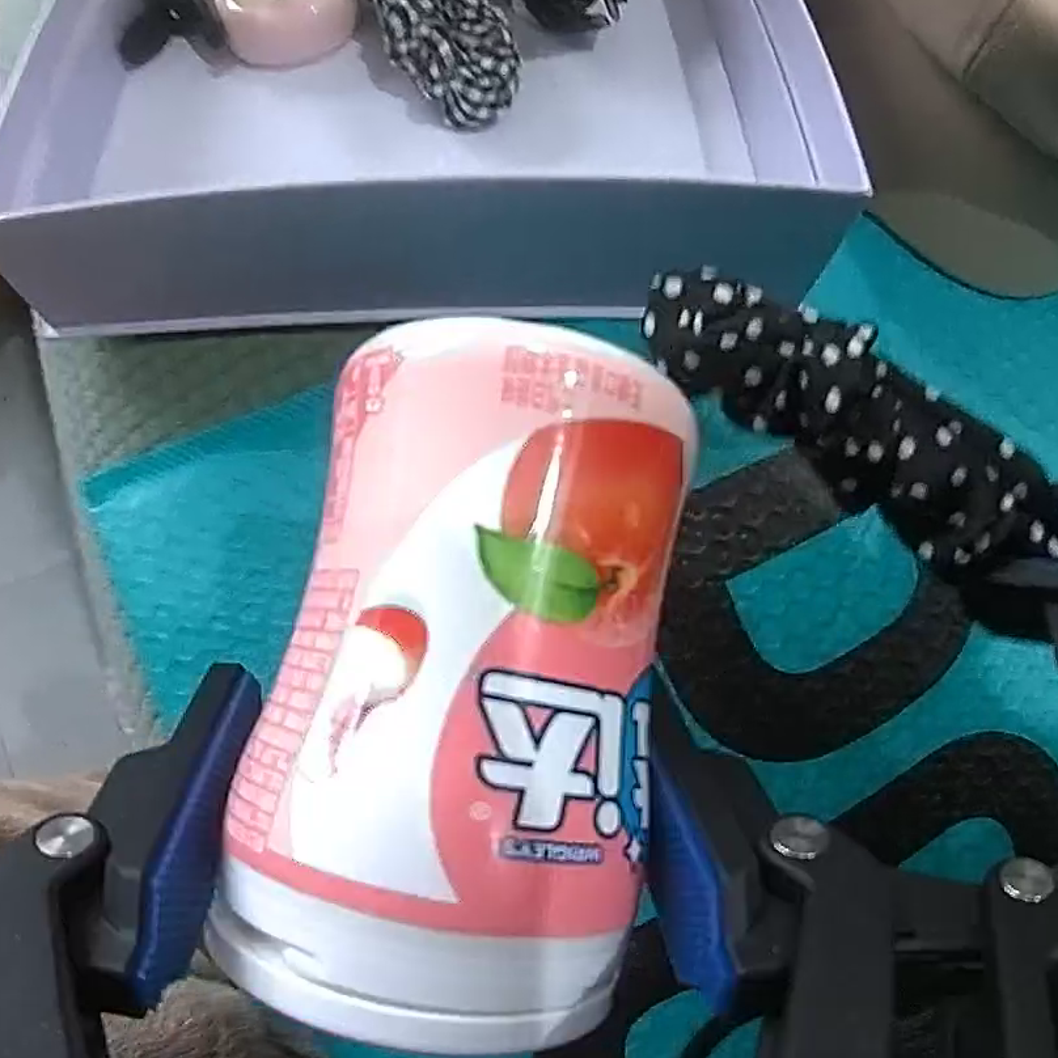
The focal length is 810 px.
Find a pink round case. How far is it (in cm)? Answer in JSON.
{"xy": [291, 7], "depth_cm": 22.9}
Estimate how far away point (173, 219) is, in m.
0.17
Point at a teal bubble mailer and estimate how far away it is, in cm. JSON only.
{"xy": [959, 308], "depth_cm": 21.5}
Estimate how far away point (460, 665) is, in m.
0.08
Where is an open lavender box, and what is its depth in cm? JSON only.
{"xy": [409, 229], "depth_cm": 17.8}
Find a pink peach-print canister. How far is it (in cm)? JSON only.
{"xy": [474, 674], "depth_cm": 8.3}
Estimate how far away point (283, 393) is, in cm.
21.5
